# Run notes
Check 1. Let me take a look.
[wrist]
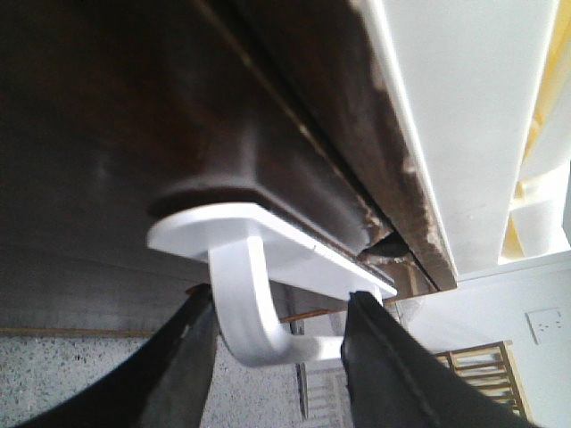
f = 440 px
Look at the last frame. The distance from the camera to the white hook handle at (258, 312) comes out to 0.105 m.
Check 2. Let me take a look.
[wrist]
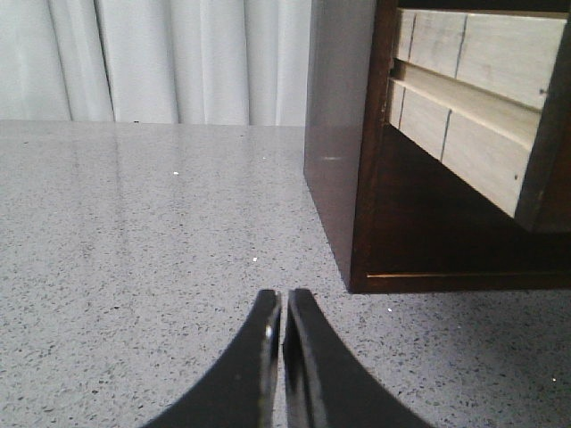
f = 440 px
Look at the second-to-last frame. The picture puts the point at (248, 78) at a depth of 0.067 m.
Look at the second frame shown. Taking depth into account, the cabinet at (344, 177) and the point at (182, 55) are 0.499 m apart.
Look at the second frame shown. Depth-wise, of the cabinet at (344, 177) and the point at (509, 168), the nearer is the point at (509, 168).
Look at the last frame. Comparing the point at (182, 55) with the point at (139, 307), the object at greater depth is the point at (182, 55).
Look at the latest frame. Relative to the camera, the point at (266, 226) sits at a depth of 0.388 m.
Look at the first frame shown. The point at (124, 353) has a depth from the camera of 0.295 m.
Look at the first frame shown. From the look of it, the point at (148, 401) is 0.066 m from the camera.
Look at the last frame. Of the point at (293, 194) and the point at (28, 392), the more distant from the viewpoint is the point at (293, 194).
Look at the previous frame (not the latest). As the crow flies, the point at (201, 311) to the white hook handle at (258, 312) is 0.015 m.
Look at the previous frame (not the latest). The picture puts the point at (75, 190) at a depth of 0.086 m.
